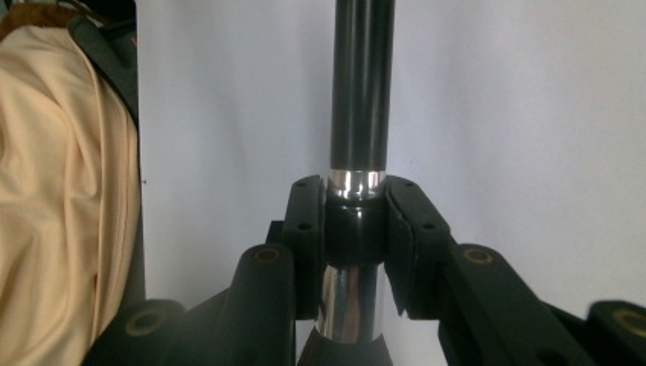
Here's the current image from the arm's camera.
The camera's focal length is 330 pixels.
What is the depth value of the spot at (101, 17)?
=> That's 39.9 centimeters.
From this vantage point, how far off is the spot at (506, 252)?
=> The spot at (506, 252) sits about 16.1 centimeters away.
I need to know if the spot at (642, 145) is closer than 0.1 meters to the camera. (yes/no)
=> No
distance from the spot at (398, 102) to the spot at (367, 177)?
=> Around 10.7 centimeters.
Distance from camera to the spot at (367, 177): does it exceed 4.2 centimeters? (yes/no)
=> Yes
